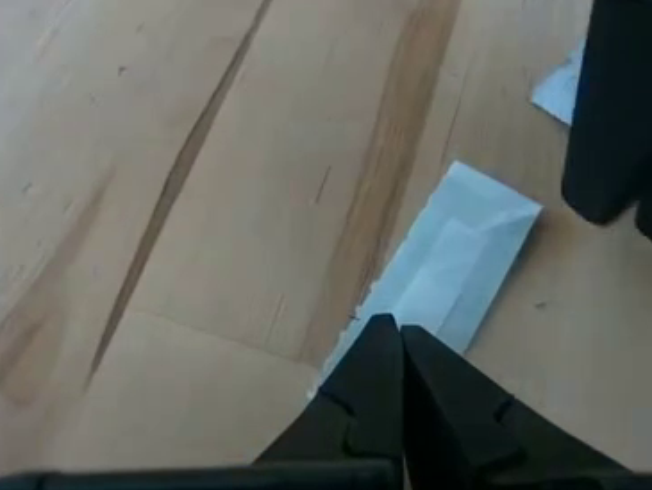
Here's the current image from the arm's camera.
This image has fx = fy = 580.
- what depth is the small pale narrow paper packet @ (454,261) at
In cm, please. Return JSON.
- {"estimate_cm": 11.5}
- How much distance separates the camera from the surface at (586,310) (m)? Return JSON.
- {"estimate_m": 0.114}
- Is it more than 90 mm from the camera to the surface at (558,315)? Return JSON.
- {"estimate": true}
